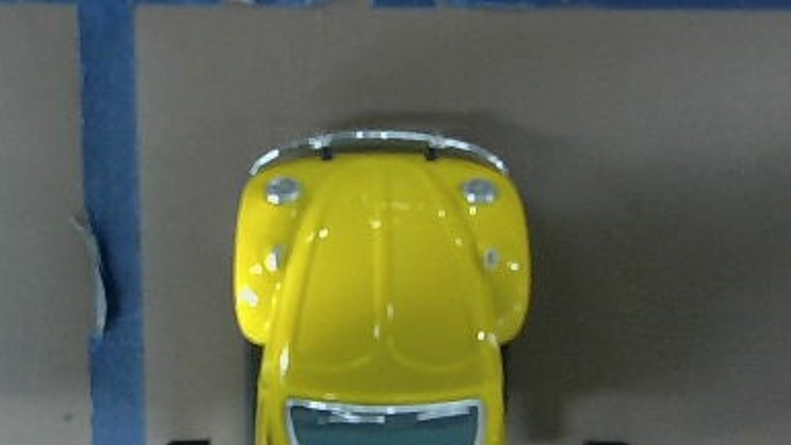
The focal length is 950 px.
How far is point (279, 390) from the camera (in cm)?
14.8
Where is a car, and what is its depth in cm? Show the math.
Location: (382, 266)
Edges: (256, 384), (503, 384)
Span in pixels = 503 - 256 = 247 px
Actual span ≈ 3.9 cm
Depth = focal length * actual span / span in pixels = 950 * 3.9 / 247 = 15.0 cm
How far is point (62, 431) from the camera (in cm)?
18.2
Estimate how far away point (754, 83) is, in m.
0.173
